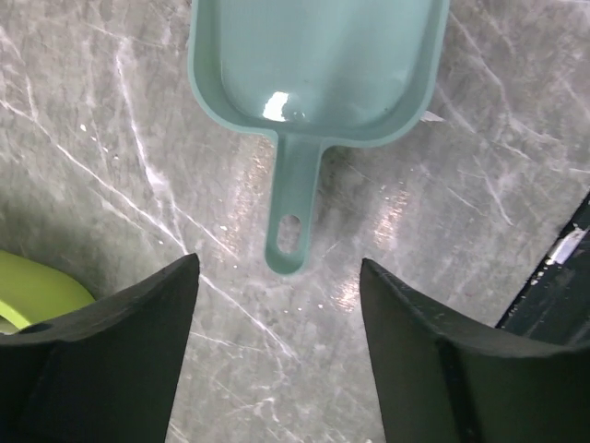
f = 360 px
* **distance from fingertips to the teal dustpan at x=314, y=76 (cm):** 13
